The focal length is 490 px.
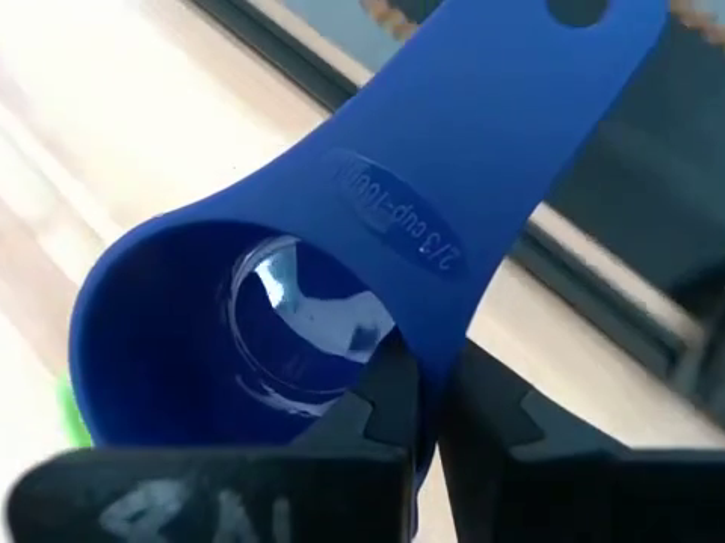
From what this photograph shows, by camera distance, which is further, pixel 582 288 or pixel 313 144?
pixel 582 288

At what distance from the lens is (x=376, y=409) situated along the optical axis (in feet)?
0.222

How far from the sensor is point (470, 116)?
0.094 meters

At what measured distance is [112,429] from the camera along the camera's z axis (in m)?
0.108

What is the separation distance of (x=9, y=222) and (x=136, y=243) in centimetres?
32.6

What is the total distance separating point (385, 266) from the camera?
88 mm

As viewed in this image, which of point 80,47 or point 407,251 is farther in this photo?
point 80,47

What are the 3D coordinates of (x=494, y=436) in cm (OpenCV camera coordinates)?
(1.7, 2.1, 6.3)

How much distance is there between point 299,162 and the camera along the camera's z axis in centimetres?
9.3

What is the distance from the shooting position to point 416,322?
0.286ft

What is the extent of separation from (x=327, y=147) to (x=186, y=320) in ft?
0.198

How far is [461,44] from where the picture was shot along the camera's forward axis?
96 millimetres

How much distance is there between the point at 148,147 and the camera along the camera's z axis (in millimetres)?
338

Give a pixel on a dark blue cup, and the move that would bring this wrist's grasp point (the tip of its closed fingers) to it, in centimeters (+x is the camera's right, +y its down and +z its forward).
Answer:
(260, 326), offset (-4.2, -0.3, 2.7)

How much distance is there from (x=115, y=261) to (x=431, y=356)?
63 millimetres

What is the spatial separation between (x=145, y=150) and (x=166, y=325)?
0.258 metres

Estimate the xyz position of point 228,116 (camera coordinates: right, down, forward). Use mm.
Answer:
(-89, -103, 330)
